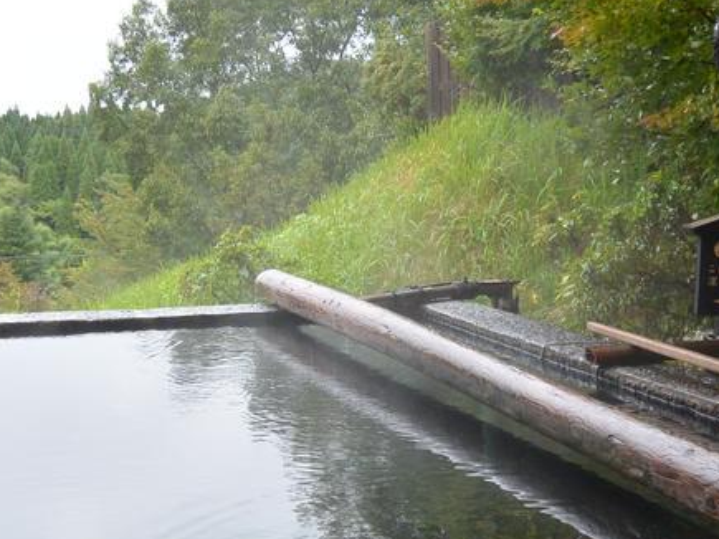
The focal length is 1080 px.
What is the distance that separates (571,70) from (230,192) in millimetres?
7951

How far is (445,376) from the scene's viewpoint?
4625 mm

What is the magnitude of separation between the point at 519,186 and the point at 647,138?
6.03 ft

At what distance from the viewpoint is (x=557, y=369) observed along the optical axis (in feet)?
15.7

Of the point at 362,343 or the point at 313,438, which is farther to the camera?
the point at 362,343

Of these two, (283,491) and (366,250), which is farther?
(366,250)

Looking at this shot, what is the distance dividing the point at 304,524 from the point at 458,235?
687cm

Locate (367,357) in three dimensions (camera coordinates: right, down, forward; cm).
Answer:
(4, 48, 586)

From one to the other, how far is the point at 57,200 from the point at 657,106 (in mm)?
18625

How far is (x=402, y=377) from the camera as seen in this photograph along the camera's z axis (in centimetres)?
534

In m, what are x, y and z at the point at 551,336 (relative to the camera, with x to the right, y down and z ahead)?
(0.88, 0.31, 5.08)

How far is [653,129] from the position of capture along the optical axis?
24.9 ft

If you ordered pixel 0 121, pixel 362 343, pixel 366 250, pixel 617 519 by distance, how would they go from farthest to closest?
pixel 0 121
pixel 366 250
pixel 362 343
pixel 617 519

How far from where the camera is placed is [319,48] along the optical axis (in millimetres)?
17335

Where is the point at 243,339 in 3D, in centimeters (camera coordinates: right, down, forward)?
(-70, 42, 643)

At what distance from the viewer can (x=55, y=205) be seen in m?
23.5

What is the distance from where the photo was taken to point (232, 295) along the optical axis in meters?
10.5

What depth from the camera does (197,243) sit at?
57.0 ft

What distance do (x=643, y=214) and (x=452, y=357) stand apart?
3.60 meters

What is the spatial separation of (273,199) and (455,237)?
656cm

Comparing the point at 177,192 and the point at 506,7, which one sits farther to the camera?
the point at 177,192

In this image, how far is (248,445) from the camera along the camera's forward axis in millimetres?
4077

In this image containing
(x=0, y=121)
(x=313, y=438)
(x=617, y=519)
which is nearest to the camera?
(x=617, y=519)
